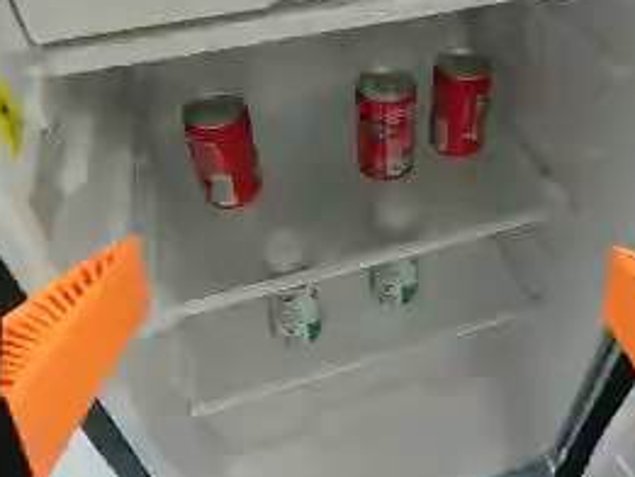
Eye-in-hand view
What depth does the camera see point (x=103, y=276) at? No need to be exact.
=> That's 17 cm.
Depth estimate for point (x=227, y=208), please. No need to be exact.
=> Maybe 57 cm.
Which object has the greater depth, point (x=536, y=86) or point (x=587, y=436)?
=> That's point (x=587, y=436).
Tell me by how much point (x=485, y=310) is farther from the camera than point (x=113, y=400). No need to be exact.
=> Looks like 26 cm.
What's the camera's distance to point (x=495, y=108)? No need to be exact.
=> 63 cm from the camera.
